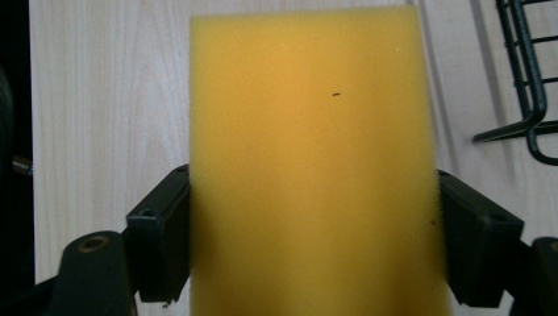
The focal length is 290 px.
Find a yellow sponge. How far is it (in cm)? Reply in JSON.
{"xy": [316, 225], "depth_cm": 6.6}
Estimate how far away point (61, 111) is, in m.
0.16
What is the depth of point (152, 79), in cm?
16.2
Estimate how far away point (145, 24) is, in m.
0.17
